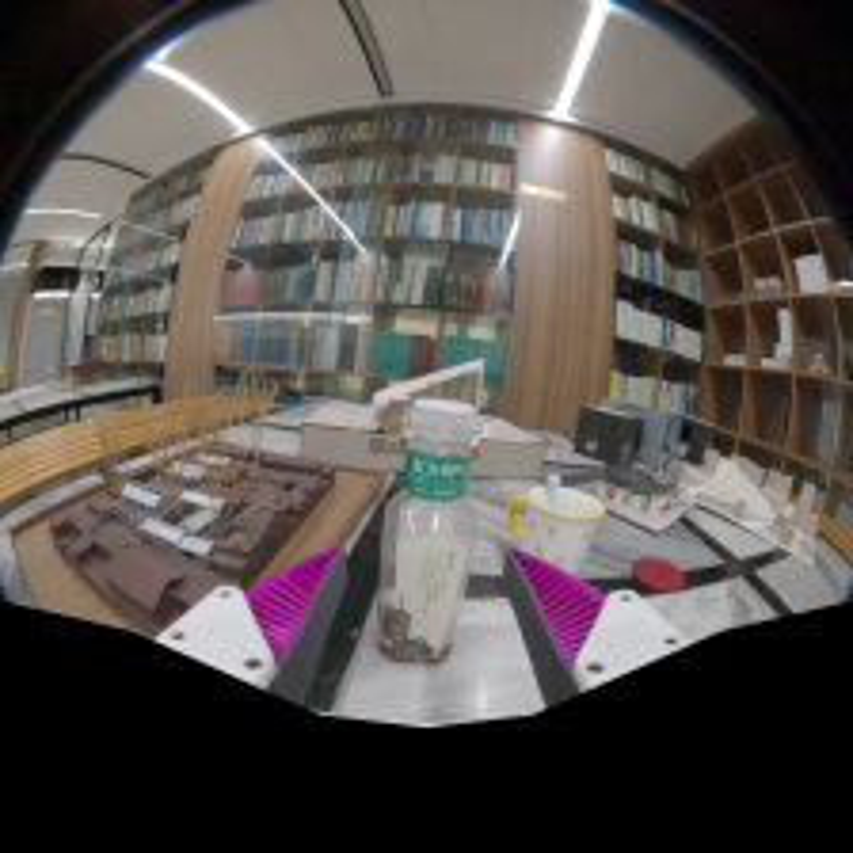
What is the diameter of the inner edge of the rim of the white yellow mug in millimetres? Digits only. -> 86
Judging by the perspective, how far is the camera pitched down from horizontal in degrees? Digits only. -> 11
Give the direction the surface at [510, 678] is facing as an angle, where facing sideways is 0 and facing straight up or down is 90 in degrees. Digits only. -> 90
